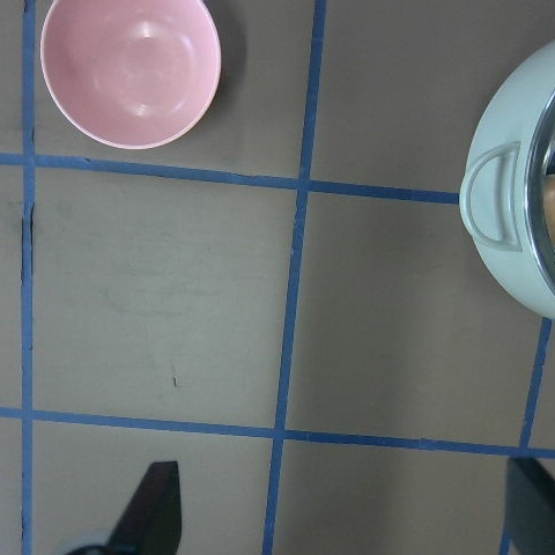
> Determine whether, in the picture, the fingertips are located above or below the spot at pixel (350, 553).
The fingertips appear above the spot at pixel (350, 553) in the picture.
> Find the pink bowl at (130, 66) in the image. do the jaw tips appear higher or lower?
In the image, the jaw tips appear lower than the pink bowl at (130, 66).
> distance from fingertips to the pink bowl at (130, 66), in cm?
The fingertips are 40 cm from the pink bowl at (130, 66).
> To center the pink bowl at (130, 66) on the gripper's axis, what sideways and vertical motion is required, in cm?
In the gripper frame, pointing the fingers straight at the pink bowl at (130, 66) calls for a shift of 15 cm left and 20 cm up.
